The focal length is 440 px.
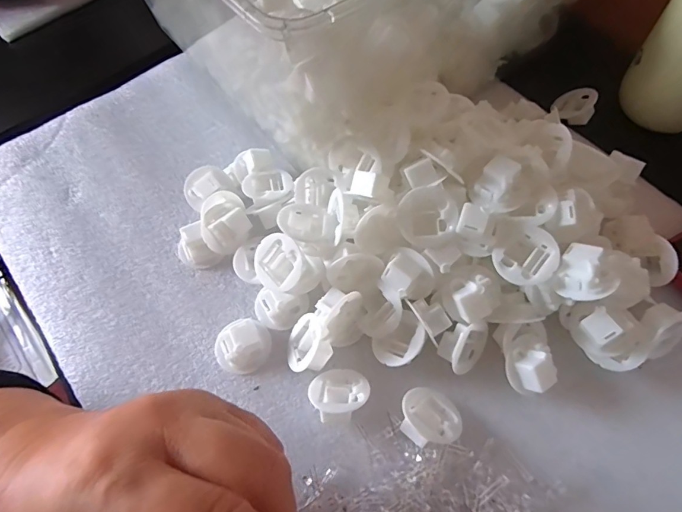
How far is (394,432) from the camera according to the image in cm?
24.1

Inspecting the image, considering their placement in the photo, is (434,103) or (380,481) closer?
(380,481)

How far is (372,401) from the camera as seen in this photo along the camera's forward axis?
0.821 ft

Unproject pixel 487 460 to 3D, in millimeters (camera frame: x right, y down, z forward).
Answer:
(77, 107, 232)

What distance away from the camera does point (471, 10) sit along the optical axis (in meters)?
0.28

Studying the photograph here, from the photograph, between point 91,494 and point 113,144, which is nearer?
point 91,494

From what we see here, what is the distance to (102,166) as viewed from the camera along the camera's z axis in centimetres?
33.6

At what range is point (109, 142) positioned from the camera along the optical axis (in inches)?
13.65

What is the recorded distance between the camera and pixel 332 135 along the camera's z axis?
259 millimetres

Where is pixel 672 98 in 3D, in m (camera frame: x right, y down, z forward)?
(0.235, -0.111, 0.307)

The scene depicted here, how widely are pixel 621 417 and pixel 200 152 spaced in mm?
327

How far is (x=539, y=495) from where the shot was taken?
0.22 m

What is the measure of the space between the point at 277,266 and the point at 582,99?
268 millimetres

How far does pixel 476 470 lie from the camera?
230mm

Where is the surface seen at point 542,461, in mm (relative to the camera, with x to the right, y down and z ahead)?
(106, 108, 231)

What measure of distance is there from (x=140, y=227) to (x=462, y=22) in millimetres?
256

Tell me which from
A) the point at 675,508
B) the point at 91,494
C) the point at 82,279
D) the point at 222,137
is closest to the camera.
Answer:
the point at 91,494

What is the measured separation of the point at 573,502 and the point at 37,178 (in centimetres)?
40.2

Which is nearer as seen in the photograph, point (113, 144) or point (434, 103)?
point (434, 103)

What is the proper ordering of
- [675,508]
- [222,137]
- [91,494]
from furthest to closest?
[222,137], [675,508], [91,494]

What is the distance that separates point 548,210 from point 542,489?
145 mm

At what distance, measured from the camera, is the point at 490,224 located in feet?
0.77

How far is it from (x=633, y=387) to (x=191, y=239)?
28.0 centimetres
